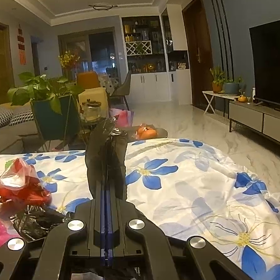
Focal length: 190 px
Length of the straight line joining the crinkled black plastic bag seen at (105, 151) and the spot at pixel (135, 177)? Answer in centimeters. Format: JSON
Answer:
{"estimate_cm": 20}
Between the spot at pixel (64, 66) and the spot at pixel (11, 122), how far is it? Answer in centimeters. Format: JSON
Answer:
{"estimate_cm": 202}
Camera-wise, the crinkled black plastic bag seen at (105, 151) or the spot at pixel (252, 73), which is closer? Format: JSON
Answer:
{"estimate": "crinkled black plastic bag seen at (105, 151)"}
Which is the more faraway one, the spot at pixel (11, 122) or the spot at pixel (88, 8)? Format: JSON
Answer:
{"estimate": "spot at pixel (88, 8)"}
